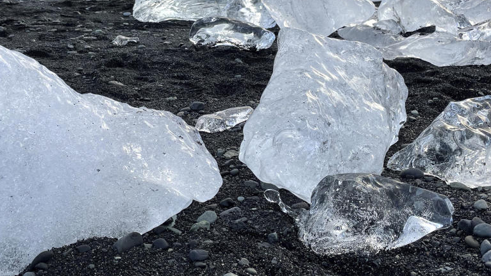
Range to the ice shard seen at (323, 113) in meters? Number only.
1.84

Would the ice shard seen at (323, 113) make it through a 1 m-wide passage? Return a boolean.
True

